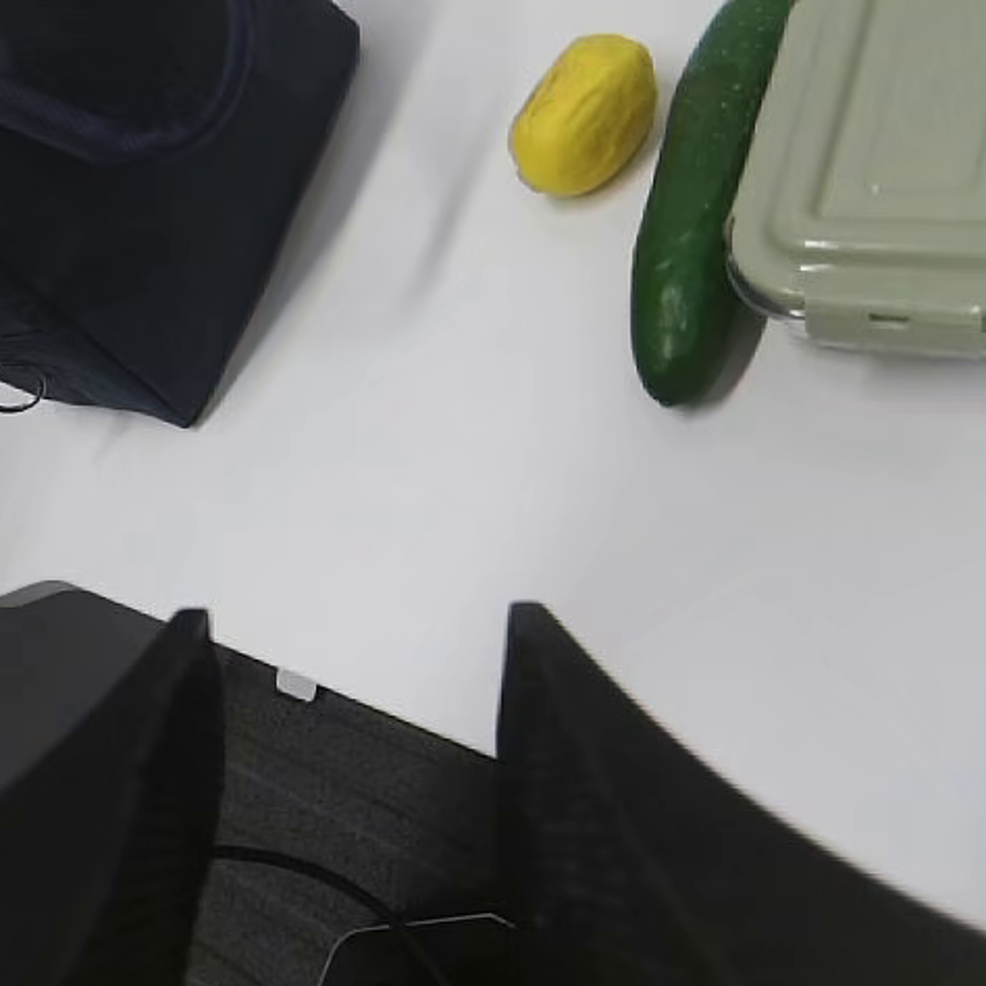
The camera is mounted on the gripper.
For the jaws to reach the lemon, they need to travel 9.7 centimetres to the right, 2.9 centimetres up and 31.4 centimetres forward.
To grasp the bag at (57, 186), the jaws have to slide left.
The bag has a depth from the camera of 39.5 centimetres.
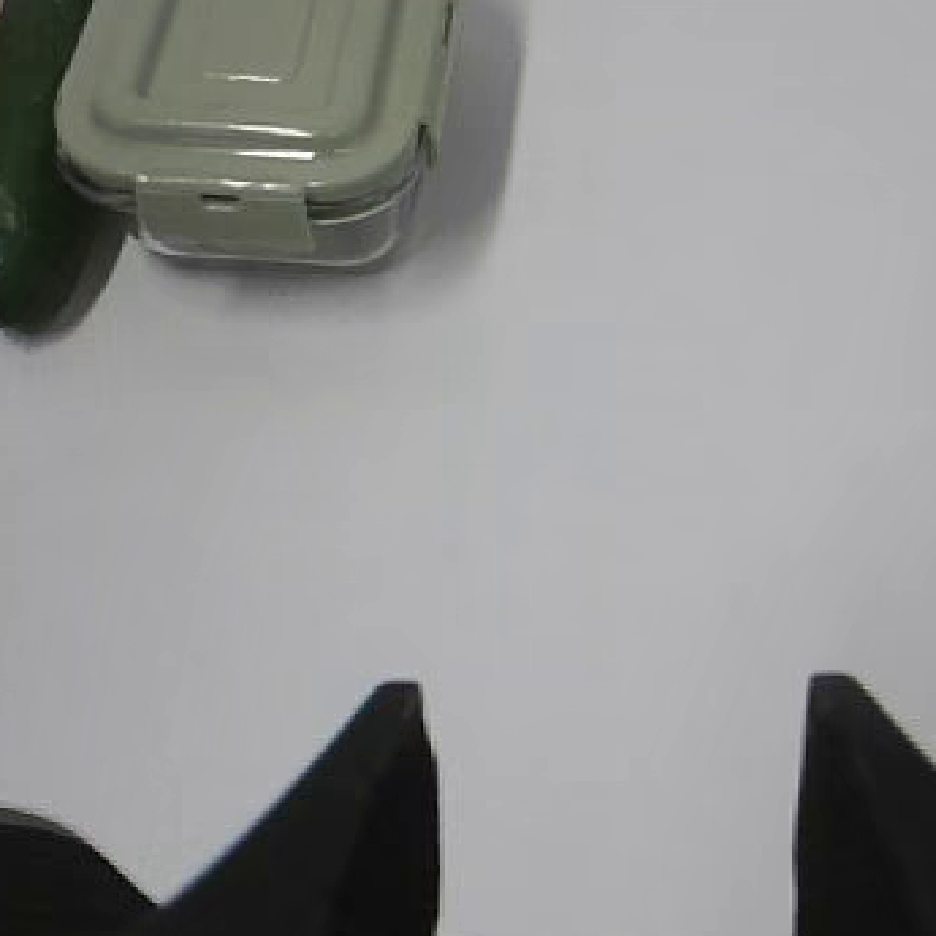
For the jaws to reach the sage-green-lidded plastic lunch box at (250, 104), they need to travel 9.3 centimetres to the left, 1.8 centimetres up and 28.1 centimetres forward.
